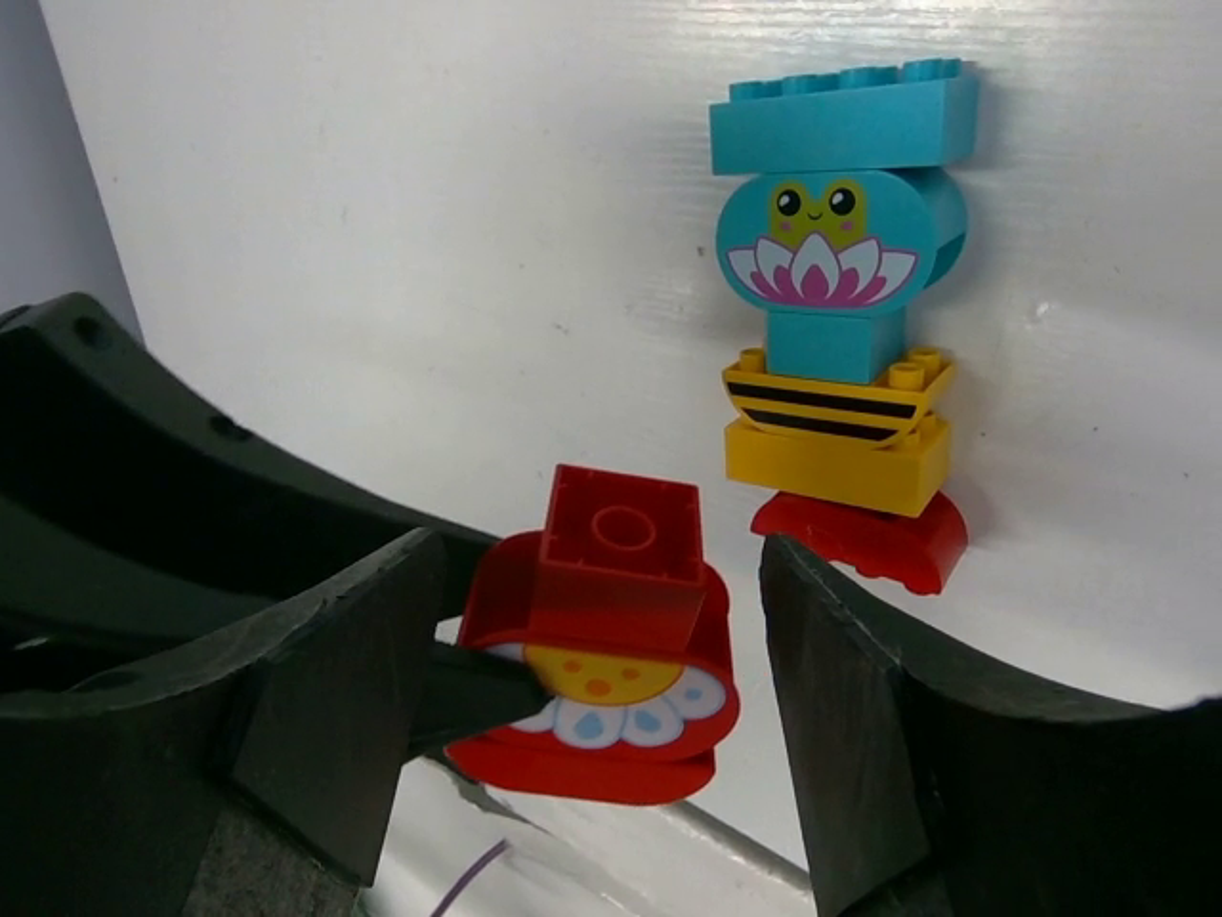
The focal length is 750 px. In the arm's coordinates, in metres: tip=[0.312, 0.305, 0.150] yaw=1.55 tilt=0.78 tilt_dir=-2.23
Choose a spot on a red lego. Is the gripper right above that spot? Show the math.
Red lego: pixel (604, 600)
Where the gripper would land: (606, 543)
Error right in the image ≈ 0.007 m
Error up in the image ≈ -0.007 m
Image right, in the arm's axes = (cos(yaw), sin(yaw)) = (cos(1.55), sin(1.55)) = (0.021, 1.000)
Image up, in the arm's axes = (-sin(yaw), cos(yaw)) = (-1.000, 0.021)
Move = error right · image right + error up · image up = 0.007 · (0.021, 1.000) + (-0.007) · (-1.000, 0.021) = (0.007, 0.007) m
Goal = tip + move = (0.312, 0.305) + (0.007, 0.007) = (0.319, 0.312) m
Length of the move = √(0.007² + 0.007²) = 0.010 m
Lined up (within 0.02 m)? 0.010 < 0.02, so yes
